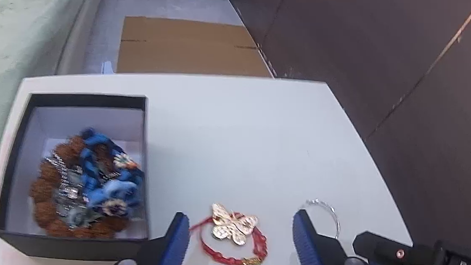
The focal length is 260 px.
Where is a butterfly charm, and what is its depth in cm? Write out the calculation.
Position in the image: (231, 226)
Opposite edges: (213, 219), (251, 232)
Size in pixels = sqrt((251 - 213)**2 + (232 - 219)**2) = 40 px
Real size ~ 3.5 cm
Distance from the camera = focal length * real size / size in pixels = 260 * 3.5 / 40 = 22.8 cm
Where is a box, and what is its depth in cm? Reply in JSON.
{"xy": [51, 118], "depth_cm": 17.6}
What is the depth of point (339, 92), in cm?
81.7
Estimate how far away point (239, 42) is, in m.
1.256
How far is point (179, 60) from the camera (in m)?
1.024
